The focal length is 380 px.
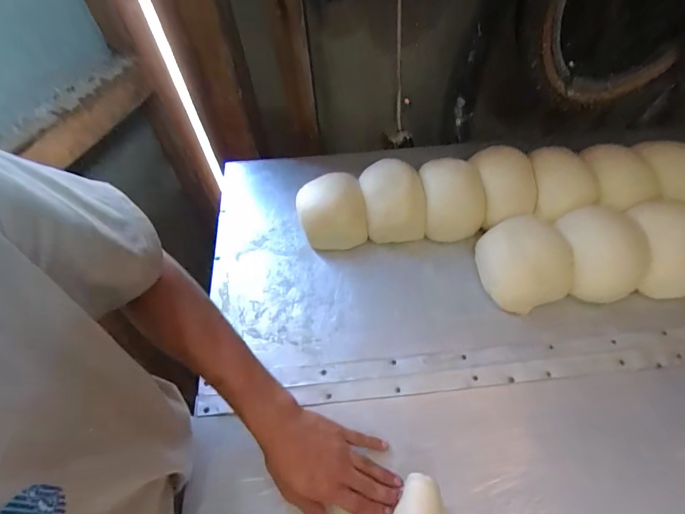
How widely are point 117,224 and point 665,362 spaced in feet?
2.11

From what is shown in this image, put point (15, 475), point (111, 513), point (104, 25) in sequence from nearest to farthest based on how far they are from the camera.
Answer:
point (15, 475), point (111, 513), point (104, 25)

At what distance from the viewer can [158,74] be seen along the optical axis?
0.60 metres

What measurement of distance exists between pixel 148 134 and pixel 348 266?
1.262 feet

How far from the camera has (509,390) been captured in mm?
471

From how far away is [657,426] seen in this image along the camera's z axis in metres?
0.44

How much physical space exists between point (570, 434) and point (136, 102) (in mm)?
759

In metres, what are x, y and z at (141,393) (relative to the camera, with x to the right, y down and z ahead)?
(-0.149, 0.101, 0.279)

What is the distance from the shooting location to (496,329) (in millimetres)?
514

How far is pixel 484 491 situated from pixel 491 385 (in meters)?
0.12

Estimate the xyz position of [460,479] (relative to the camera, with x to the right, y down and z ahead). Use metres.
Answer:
(0.130, 0.246, 0.416)

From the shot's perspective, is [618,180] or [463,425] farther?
[618,180]

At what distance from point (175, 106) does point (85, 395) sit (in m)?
0.54

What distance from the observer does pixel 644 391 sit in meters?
0.46

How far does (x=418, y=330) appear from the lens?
1.719 ft

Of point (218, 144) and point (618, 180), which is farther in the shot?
point (218, 144)

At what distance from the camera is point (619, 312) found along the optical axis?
51.9 cm

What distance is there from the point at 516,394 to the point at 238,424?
344 millimetres

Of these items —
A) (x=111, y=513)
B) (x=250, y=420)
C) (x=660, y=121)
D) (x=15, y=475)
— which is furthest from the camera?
(x=660, y=121)

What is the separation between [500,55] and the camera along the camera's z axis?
615mm

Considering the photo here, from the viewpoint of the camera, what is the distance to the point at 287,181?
2.192 ft

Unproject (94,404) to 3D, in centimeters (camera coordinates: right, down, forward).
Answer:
(-15.4, 9.1, 23.3)

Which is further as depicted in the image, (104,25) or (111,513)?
(104,25)
